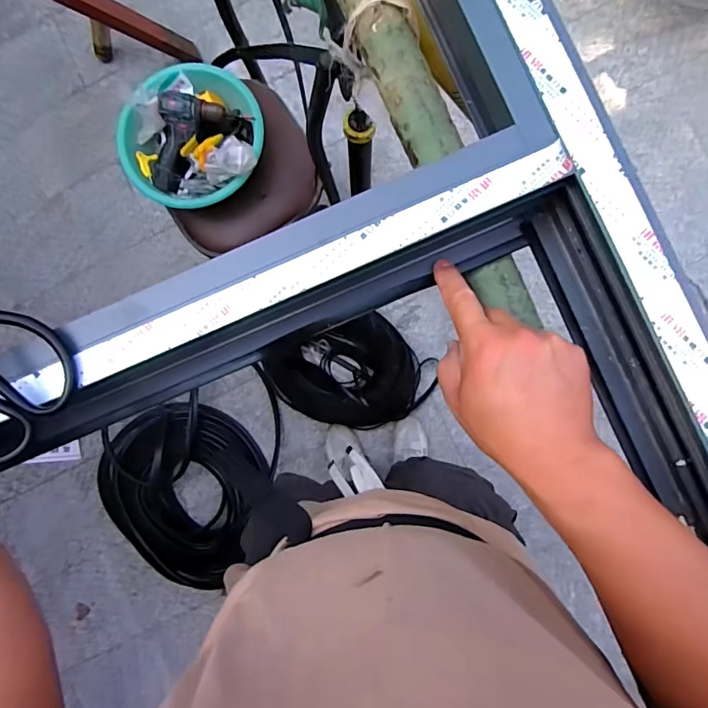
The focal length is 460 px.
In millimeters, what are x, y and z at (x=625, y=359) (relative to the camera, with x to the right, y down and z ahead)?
(219, 5, 372)

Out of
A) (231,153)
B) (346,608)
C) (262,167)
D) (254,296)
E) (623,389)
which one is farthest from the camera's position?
(262,167)

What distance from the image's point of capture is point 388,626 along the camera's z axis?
0.943 feet

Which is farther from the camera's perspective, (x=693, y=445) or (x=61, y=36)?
(x=61, y=36)

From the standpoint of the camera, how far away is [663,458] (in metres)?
0.381

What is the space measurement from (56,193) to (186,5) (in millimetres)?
773

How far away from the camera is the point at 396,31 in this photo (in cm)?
42.3

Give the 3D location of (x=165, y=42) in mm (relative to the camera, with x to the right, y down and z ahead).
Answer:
(-573, -946, 1401)

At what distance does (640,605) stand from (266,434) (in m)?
1.285

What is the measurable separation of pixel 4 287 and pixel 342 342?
3.653ft

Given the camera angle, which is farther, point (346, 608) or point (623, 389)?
point (623, 389)

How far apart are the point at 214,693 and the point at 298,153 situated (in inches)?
40.94

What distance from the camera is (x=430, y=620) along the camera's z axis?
28.2 cm

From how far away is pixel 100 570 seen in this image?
1.473 meters

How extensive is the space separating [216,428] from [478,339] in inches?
48.69

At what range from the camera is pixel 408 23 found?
429 millimetres

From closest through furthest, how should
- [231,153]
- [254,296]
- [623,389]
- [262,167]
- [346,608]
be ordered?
[346,608], [254,296], [623,389], [231,153], [262,167]

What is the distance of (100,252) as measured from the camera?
1.551m

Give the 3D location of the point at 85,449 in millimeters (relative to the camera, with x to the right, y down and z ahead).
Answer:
(-874, 311, 1502)

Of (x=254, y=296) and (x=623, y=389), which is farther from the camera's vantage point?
(x=623, y=389)

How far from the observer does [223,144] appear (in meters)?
0.962

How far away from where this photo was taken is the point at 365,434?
1.446 meters

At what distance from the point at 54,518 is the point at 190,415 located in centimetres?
57.9
